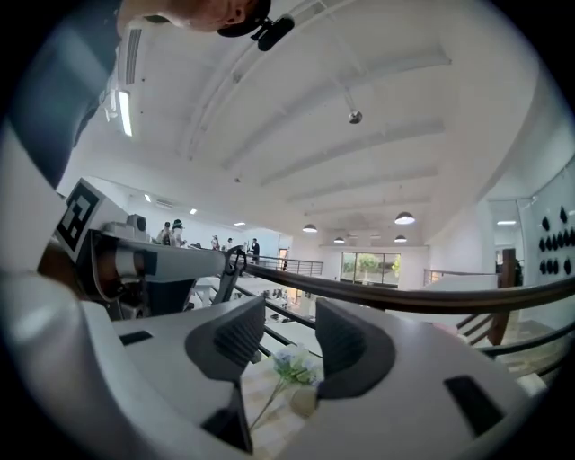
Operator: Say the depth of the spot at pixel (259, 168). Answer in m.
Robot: It's about 4.09 meters away.
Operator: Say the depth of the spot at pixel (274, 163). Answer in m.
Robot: It's about 3.86 meters away.
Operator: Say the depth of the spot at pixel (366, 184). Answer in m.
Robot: It's about 3.98 meters away.
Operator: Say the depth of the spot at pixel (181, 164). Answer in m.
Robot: It's about 3.04 meters away.
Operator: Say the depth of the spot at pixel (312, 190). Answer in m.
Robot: It's about 5.10 meters away.
